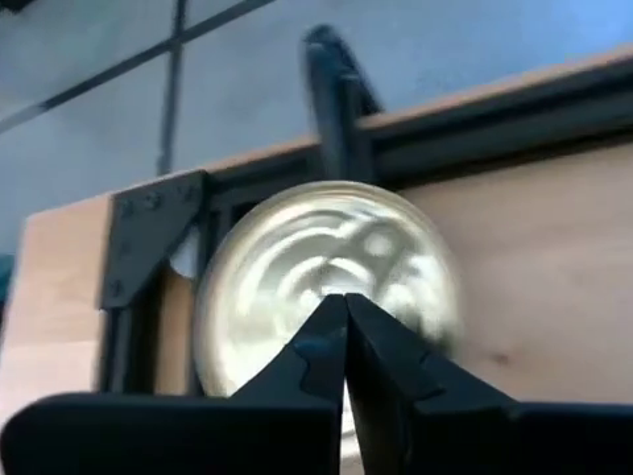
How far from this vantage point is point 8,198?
5.735ft

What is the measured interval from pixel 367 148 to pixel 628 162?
87 millimetres

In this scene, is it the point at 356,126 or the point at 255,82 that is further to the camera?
the point at 255,82

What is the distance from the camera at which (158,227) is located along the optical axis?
19.8 centimetres

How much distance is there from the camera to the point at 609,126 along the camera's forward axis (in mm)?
143

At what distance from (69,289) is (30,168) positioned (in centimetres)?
185.9

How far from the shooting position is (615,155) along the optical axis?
148 mm

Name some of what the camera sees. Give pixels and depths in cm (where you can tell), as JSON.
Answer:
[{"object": "black corner bracket", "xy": [139, 244], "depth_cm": 20.0}, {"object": "blurred pale lid", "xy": [323, 271]}]

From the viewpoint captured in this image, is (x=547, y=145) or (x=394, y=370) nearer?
(x=394, y=370)

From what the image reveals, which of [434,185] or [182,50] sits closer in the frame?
[434,185]

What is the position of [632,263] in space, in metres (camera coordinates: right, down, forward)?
(0.098, 0.008, 0.137)

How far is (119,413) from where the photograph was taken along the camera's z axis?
0.033m

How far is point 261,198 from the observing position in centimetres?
18.5

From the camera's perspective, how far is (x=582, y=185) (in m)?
0.149

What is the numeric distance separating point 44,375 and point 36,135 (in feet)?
6.440

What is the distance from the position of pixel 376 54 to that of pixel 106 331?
106.4 cm

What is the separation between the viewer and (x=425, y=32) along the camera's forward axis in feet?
3.437

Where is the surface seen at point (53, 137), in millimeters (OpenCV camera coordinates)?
(-1107, -419, 1729)
